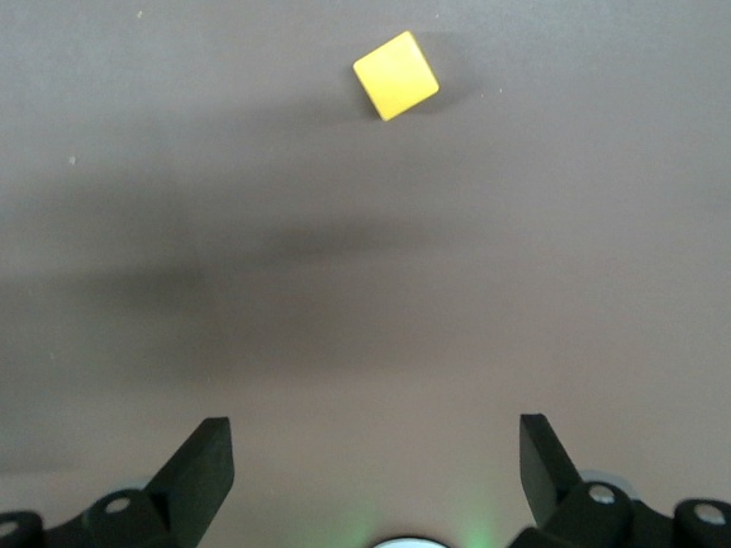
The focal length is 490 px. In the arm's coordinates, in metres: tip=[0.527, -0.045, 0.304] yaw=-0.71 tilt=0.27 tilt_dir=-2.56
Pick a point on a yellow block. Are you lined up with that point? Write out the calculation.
Yellow block: pixel (395, 75)
Spot straight below the gripper: (418, 187)
Error right in the picture ≈ -0.015 m
Error up in the picture ≈ 0.099 m
Picture right, in the arm's axes = (cos(yaw), sin(yaw)) = (cos(-0.71), sin(-0.71)) = (0.758, -0.652)
Picture up, in the arm's axes = (-sin(yaw), cos(yaw)) = (0.652, 0.758)
Move = error right × picture right + error up × picture up = -0.015 × (0.758, -0.652) + 0.099 × (0.652, 0.758) = (0.053, 0.085) m
New position = tip + move = (0.527, -0.045) + (0.053, 0.085) = (0.580, 0.040) m
Distance to move = √(0.053² + 0.085²) = 0.100 m
Lined up (within 0.02 m)? 0.100 ≥ 0.02, so no
